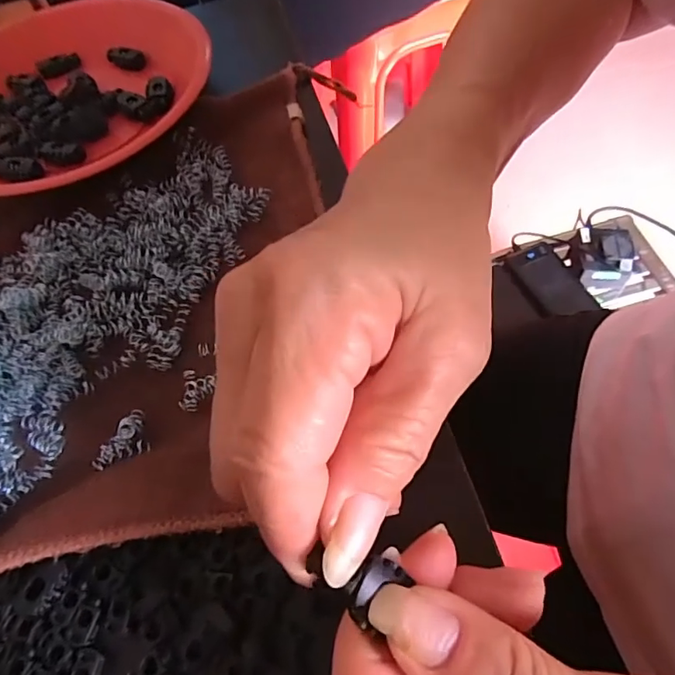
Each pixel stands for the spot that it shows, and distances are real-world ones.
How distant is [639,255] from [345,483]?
0.786 meters

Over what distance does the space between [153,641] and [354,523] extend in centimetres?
11.0

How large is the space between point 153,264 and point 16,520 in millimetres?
129

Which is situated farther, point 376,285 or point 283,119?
point 283,119

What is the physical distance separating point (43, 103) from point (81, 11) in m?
0.085

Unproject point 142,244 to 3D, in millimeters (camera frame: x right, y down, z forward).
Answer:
(-102, -49, 263)

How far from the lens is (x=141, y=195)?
10.82 inches

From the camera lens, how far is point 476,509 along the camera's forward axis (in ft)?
0.629

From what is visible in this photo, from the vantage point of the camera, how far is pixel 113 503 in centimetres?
19.6

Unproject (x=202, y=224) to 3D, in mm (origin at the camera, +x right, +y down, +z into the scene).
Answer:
(-72, -61, 268)

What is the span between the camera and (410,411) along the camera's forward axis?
0.397 feet

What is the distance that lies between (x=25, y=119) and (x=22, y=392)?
0.643 ft

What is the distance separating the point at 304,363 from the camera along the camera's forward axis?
108 mm

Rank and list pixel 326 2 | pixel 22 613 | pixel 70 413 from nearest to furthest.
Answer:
1. pixel 22 613
2. pixel 70 413
3. pixel 326 2

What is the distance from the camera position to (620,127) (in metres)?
0.780

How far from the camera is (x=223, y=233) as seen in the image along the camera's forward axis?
0.265m

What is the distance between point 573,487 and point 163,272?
11.37 inches

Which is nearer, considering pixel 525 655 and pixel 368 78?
pixel 525 655

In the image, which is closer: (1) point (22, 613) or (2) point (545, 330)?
(1) point (22, 613)

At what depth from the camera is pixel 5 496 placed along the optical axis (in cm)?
20.6

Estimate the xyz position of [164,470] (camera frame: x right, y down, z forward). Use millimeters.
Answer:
(-70, 54, 202)

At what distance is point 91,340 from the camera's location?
240 millimetres

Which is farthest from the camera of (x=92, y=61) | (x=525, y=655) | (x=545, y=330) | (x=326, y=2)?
(x=326, y=2)
